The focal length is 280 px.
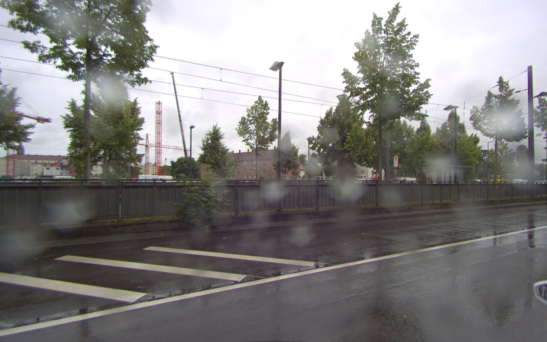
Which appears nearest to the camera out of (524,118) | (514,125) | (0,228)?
(0,228)

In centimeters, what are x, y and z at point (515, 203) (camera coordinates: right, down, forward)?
(1309, 159, 1531)

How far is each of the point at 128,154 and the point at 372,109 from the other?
83.0 feet

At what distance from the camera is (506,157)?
40.5m

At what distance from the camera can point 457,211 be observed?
12234 millimetres

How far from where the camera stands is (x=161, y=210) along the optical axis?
6.86 m

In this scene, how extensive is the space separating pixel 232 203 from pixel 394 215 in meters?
6.09

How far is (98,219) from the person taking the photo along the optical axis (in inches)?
242

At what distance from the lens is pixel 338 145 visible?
38.4 metres

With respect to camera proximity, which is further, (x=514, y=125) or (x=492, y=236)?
(x=514, y=125)

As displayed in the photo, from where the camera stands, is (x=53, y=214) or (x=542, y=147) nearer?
(x=53, y=214)

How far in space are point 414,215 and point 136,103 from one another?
25374mm

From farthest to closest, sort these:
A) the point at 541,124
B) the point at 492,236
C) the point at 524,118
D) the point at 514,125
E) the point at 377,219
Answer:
the point at 541,124 > the point at 524,118 > the point at 514,125 > the point at 377,219 > the point at 492,236

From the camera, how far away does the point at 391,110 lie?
11.3 m

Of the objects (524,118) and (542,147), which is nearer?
(524,118)

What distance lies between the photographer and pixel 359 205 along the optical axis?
10.3 meters

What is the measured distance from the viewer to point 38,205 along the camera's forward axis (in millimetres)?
5652

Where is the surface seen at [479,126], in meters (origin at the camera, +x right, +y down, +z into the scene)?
(12.37, -2.73, 17.01)

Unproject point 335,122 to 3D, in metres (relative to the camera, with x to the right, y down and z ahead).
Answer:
(8.89, -7.24, 41.54)

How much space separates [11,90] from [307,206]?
29.4m

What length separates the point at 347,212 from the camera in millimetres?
9756

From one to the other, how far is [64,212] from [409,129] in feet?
154

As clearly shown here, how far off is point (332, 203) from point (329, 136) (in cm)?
3012
